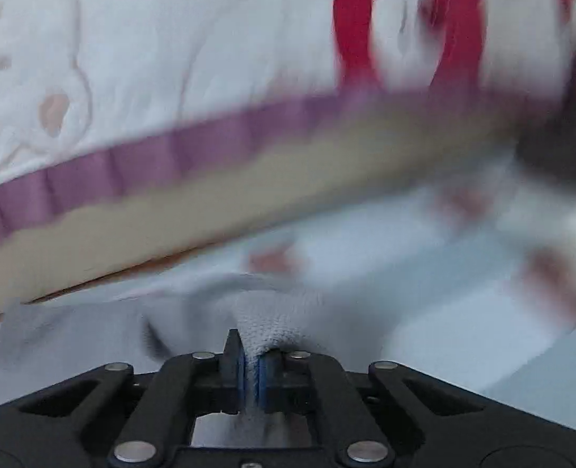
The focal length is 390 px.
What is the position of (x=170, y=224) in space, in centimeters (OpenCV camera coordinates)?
(-10.2, -0.9, 33.2)

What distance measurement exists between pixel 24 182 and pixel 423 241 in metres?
0.324

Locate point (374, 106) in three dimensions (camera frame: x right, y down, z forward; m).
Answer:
(0.078, -0.113, 0.330)

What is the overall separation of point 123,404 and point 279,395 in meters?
0.038

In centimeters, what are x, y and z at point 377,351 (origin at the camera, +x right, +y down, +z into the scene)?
(5.2, 6.6, 21.3)

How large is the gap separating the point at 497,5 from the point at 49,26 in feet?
1.326

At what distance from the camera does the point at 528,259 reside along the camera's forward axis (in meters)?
0.245

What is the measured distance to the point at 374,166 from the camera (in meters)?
0.363

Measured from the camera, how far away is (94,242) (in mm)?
318

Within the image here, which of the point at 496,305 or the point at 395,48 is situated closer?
the point at 496,305

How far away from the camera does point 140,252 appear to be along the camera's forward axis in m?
0.335

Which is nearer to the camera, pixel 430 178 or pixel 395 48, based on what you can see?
pixel 395 48

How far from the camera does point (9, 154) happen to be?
0.256 meters

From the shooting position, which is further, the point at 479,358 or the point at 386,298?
the point at 386,298

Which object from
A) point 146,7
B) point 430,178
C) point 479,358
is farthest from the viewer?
point 430,178

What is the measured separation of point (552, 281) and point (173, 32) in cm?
32.3

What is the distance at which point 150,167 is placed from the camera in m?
0.301

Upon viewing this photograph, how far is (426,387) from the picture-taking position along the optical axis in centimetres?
8.2

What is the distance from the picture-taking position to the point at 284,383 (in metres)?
0.093

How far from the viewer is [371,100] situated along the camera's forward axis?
12.76 inches

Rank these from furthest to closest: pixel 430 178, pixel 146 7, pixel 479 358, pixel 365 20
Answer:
pixel 430 178, pixel 365 20, pixel 146 7, pixel 479 358

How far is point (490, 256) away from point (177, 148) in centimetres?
25.3

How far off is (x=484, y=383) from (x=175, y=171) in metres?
0.270
